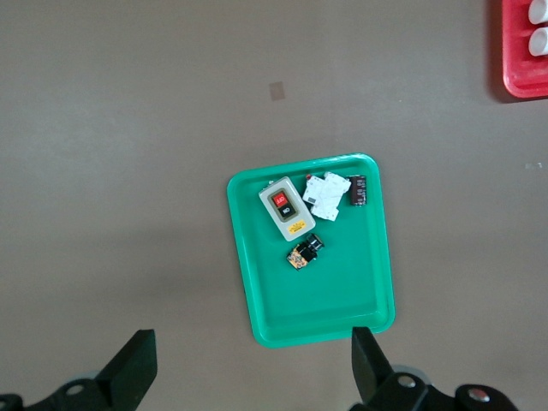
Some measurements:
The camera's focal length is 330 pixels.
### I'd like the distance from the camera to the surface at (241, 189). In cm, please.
58.6 cm

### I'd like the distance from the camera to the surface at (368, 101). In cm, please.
57.0 cm

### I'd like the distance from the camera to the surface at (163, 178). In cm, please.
59.5 cm

